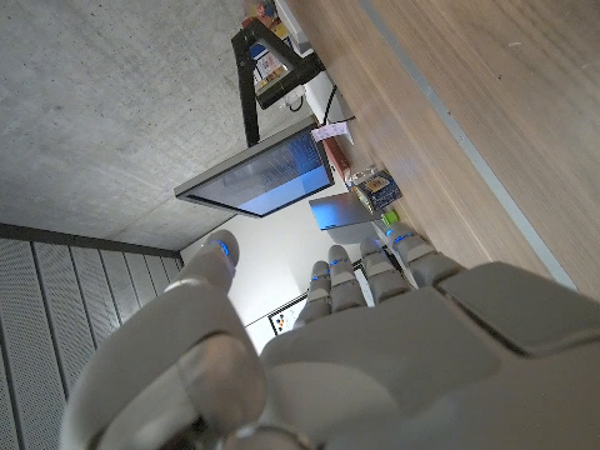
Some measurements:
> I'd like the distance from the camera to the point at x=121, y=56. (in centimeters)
The point at x=121, y=56 is at a depth of 97 centimeters.
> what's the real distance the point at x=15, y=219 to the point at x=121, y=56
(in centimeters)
Measured in 3D, the distance from the point at x=15, y=219 to the point at x=121, y=56 is 98 centimeters.
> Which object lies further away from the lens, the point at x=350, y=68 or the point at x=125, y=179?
In this photo, of the point at x=350, y=68 and the point at x=125, y=179, the more distant one is the point at x=125, y=179.
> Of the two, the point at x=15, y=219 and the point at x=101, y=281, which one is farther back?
Comparing the point at x=15, y=219 with the point at x=101, y=281, the object at greater depth is the point at x=101, y=281.
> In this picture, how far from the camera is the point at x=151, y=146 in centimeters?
Measured from the camera, the point at x=151, y=146 is 138 centimeters away.
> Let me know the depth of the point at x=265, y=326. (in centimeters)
The point at x=265, y=326 lies at roughly 225 centimeters from the camera.
